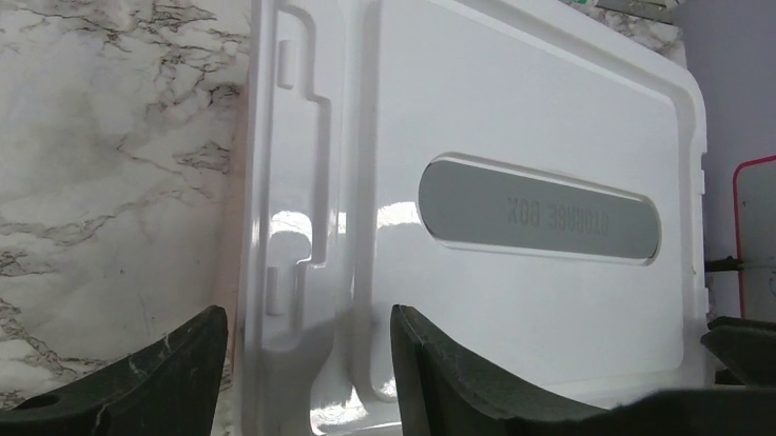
**I need to center on the lid @ column 476, row 141. Shift left or right?**
right

**Along the approach direction, how far must the gripper still advance to reach the lid @ column 476, row 141?**
approximately 7.8 cm

